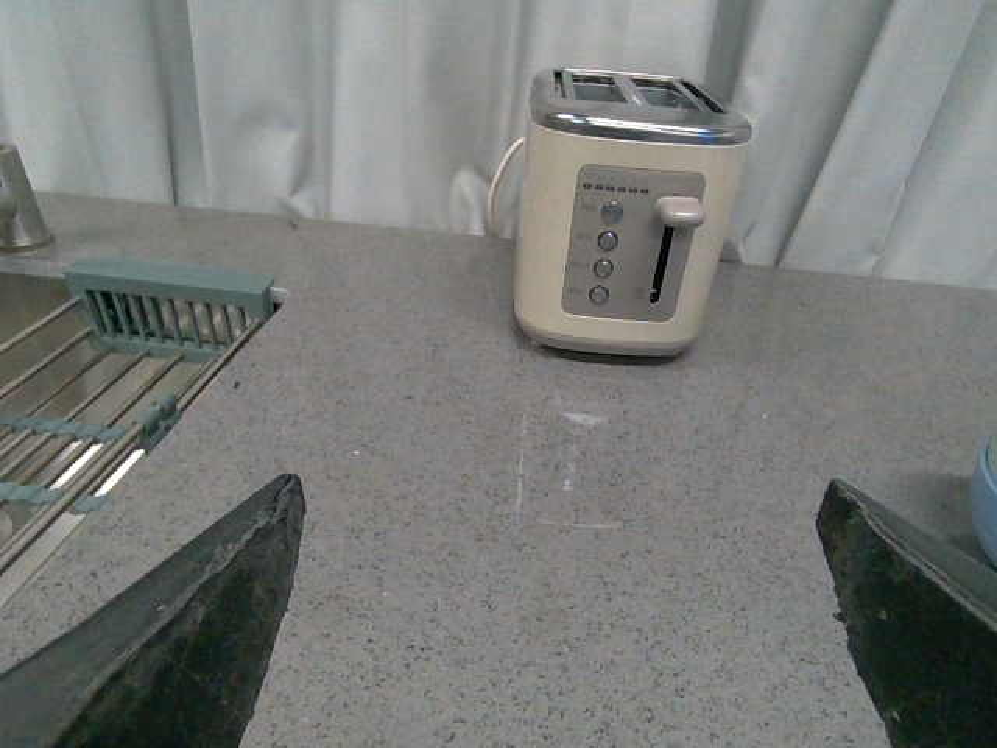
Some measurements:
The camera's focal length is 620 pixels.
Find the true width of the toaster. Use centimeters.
That'd be about 14.6 cm.

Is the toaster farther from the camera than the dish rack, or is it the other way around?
My answer is the dish rack.

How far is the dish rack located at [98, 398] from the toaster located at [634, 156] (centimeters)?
It comes to 51.4 cm.

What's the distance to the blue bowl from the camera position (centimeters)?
Around 33.0 cm.

